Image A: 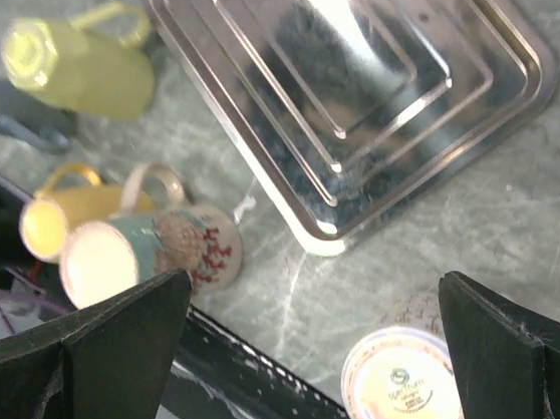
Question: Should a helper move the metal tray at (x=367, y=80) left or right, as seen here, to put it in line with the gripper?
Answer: left

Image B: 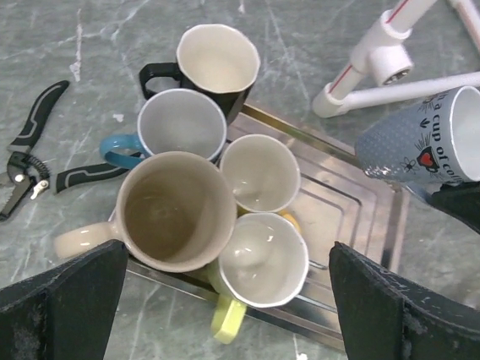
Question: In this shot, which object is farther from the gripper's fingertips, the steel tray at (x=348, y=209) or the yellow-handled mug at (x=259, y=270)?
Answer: steel tray

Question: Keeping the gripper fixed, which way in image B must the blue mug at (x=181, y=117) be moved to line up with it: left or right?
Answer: right

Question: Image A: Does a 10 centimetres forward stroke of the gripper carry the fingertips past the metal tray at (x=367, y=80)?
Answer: No

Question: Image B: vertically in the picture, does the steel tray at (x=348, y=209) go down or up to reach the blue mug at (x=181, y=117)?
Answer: up

